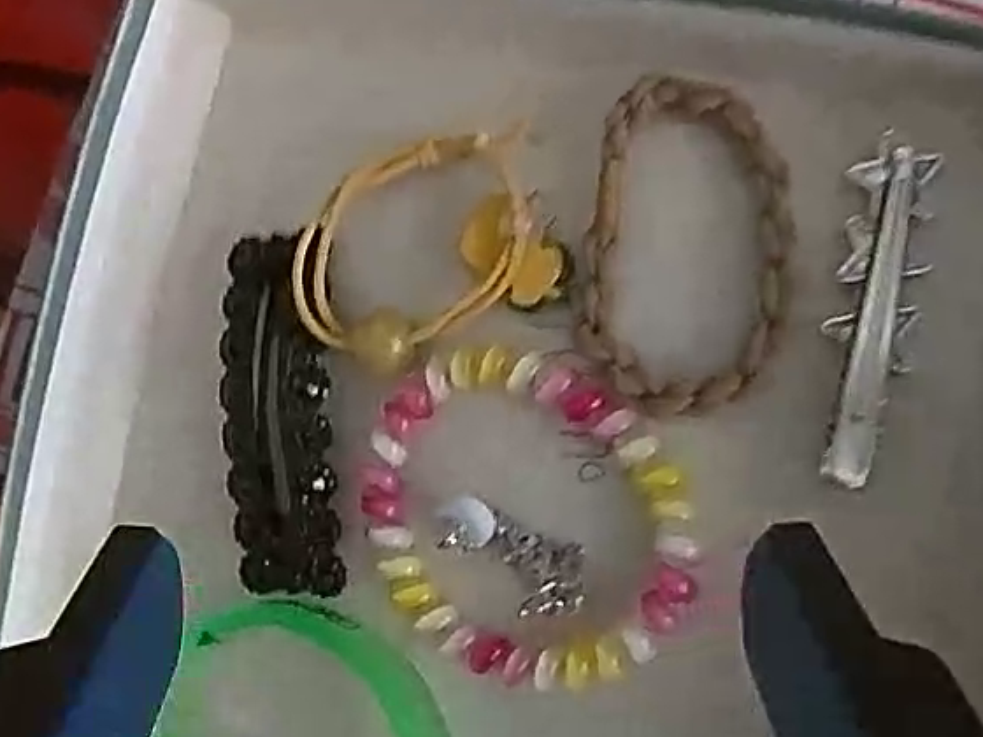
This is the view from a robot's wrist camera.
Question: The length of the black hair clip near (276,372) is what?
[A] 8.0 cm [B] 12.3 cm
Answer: [A] 8.0 cm

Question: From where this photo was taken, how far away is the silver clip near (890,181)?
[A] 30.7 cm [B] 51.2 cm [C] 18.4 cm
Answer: [C] 18.4 cm

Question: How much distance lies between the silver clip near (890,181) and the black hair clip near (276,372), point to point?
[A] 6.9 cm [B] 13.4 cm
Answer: [B] 13.4 cm

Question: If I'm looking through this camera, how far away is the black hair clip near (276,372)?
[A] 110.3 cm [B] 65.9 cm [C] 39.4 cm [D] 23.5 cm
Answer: [D] 23.5 cm

